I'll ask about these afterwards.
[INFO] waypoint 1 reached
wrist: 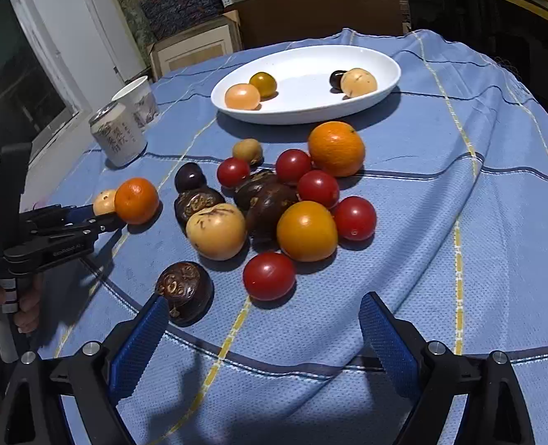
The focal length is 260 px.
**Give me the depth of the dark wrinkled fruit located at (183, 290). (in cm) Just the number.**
15.2

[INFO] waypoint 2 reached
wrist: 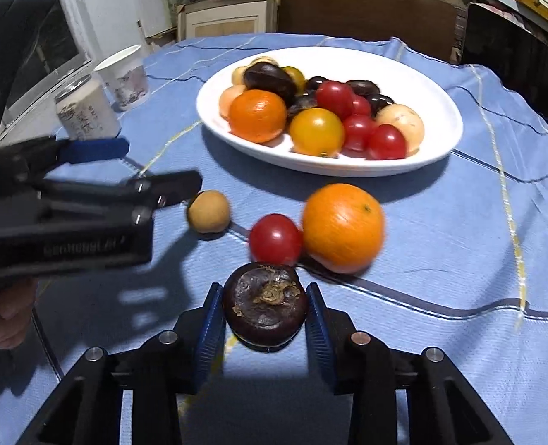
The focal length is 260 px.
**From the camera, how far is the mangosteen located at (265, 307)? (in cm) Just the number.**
10.7

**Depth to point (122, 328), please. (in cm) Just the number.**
12.8

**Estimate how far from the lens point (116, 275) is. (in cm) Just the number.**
15.0

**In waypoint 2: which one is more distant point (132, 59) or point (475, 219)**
point (132, 59)

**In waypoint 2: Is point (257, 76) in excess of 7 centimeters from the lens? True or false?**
true

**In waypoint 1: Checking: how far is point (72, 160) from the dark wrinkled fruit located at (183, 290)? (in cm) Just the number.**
142.1

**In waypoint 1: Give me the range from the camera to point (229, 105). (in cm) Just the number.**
29.3

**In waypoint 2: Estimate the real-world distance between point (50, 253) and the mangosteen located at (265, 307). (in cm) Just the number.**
8.9

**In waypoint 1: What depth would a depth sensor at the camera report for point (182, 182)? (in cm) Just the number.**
22.0

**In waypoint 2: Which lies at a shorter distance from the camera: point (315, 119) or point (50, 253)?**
point (50, 253)

